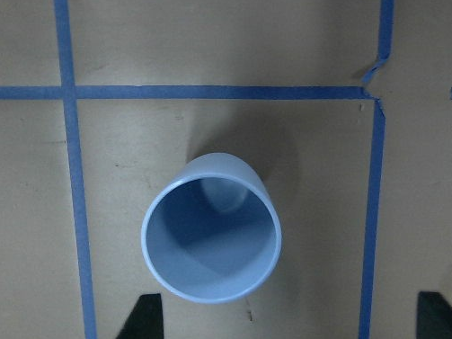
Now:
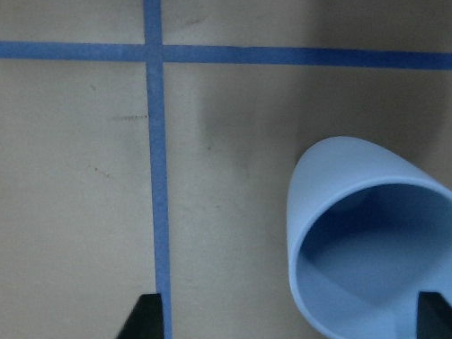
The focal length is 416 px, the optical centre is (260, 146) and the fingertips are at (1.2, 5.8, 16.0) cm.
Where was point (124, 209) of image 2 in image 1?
[50, 217]
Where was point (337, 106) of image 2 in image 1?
[214, 129]
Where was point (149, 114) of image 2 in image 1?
[67, 140]
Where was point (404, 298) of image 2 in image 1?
[245, 269]
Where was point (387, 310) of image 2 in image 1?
[231, 278]
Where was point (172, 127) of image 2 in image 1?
[86, 149]
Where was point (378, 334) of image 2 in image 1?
[218, 293]
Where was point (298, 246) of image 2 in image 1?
[146, 225]
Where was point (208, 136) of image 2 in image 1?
[116, 155]
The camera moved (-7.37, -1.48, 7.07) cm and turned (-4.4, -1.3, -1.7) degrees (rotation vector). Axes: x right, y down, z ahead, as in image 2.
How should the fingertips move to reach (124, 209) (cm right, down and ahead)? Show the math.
In image 1: (50, 217)
Lens distortion: small
With the camera's turn undone = (50, 217) rotated by (4.4, 1.3, 1.7) degrees = (62, 178)
Shift in x = 62 - 124 = -62 px
Pixels from centre = 62 - 260 = -198 px
Depth = (focal length × move right - pixels from centre × move ahead) / shift = (416 × (-7.37) - (-198) × 7.07) / (-62) = (-3065.92 - (-1399.86)) / (-62) = -1666.06 / (-62) = 26.9 cm
Right of the camera = (x - centre x) × depth / focal length = (124 - 260) × 26.9 / 416 = -8.8 cm
Down from the camera = (y - centre y) × depth / focal length = (209 - 146) × 26.9 / 416 = 4.1 cm
Offset = (right, down, depth) - fingertips = (-8.8, 4.1, 26.9) - (1.2, 5.8, 16.0) = (-10.0, -1.7, 10.9) cm
Between the fingers? no
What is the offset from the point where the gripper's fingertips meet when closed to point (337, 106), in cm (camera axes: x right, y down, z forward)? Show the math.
In image 1: (214, 129)
Lens distortion: small
With the camera's turn undone = (214, 129) rotated by (4.4, 1.3, 1.7) degrees = (224, 96)
Shift in x = 224 - 337 = -113 px
Pixels from centre = 224 - 260 = -36 px
Depth = (focal length × move right - pixels from centre × move ahead) / shift = (416 × (-7.37) - (-36) × 7.07) / (-113) = (-3065.92 - (-254.52)) / (-113) = -2811.4 / (-113) = 24.9 cm
Right of the camera = (x - centre x) × depth / focal length = (337 - 260) × 24.9 / 416 = 4.6 cm
Down from the camera = (y - centre y) × depth / focal length = (106 - 146) × 24.9 / 416 = -2.4 cm
Offset = (right, down, depth) - fingertips = (4.6, -2.4, 24.9) - (1.2, 5.8, 16.0) = (3.4, -8.2, 8.9) cm
Between the fingers? no
